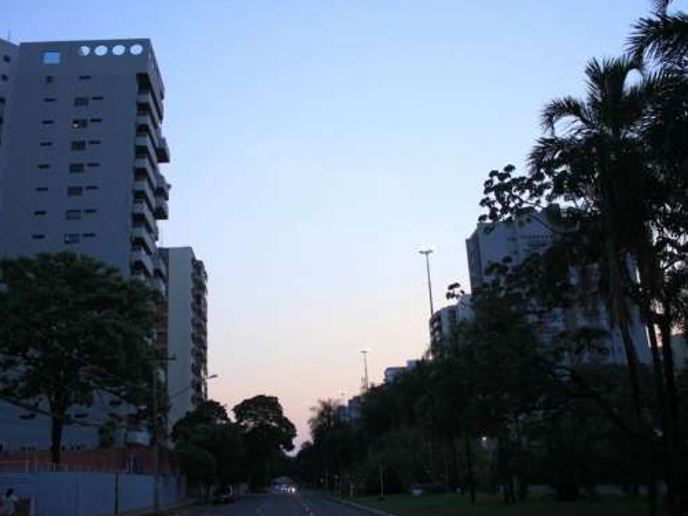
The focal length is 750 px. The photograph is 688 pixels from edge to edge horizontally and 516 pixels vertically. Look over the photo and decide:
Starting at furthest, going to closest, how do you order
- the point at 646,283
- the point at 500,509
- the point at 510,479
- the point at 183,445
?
the point at 183,445 > the point at 510,479 > the point at 500,509 > the point at 646,283

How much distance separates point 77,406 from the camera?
216 feet

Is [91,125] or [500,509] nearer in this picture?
[500,509]

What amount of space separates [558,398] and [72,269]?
27.8m

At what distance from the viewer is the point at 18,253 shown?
73.9 meters

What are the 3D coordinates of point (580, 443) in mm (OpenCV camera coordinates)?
(12167, 9585, 38750)

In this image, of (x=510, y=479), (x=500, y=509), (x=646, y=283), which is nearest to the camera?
(x=646, y=283)

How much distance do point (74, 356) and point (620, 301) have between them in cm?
2895

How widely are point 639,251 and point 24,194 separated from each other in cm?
7062

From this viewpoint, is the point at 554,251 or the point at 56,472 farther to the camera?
the point at 56,472

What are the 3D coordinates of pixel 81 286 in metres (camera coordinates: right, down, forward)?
(-14.66, 1.57, 41.54)

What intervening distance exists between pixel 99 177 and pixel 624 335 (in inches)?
2594

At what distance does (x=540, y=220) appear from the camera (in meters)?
24.8

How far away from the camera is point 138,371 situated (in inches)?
1661

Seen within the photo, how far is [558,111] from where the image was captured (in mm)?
22607

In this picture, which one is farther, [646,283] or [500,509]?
[500,509]

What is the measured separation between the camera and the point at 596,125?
22408 millimetres

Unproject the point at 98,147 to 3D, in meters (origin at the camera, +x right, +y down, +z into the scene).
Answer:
(-25.91, -11.66, 78.21)

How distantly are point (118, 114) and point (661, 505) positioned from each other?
6684cm

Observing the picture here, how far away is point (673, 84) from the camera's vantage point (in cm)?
1611

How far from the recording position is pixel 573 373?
1015 inches

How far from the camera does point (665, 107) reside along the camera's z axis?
1611cm

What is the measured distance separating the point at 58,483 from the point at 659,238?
94.6 ft
